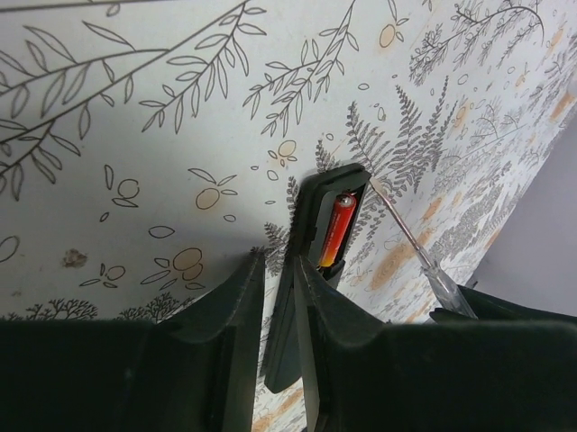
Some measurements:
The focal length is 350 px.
Q: Depth order question: does pixel x=517, y=112 come after pixel x=149, y=160 going away from the camera?
A: Yes
Q: Need depth of pixel x=574, y=149 from the camera. No need to be exact.
A: 20 in
Q: Estimate how far from the lens pixel x=415, y=291 is. No need to be exact.
A: 15 in
Q: Is the camera closer to pixel x=24, y=157 than to pixel x=437, y=103?
A: Yes
Q: how far pixel x=517, y=112 from pixel x=24, y=157
No need to be exact.
A: 13 in
Q: Distance of pixel x=148, y=131 from camera < 1 in?
A: No
